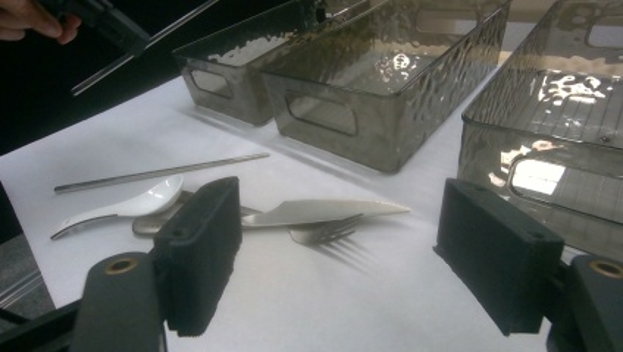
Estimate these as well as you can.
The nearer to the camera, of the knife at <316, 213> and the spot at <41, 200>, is the knife at <316, 213>.
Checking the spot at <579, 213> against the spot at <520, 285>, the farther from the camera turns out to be the spot at <579, 213>.
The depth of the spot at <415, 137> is 28 cm.
